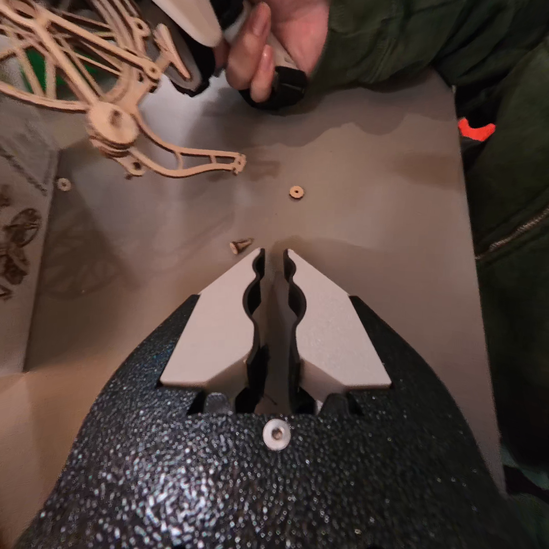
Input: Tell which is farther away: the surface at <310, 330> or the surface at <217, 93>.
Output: The surface at <217, 93> is further.
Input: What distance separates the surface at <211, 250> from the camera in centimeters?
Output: It's about 16.7 cm away.
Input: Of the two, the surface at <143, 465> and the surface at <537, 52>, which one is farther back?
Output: The surface at <537, 52>.
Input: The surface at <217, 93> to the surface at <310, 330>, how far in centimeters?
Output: 22.7 cm
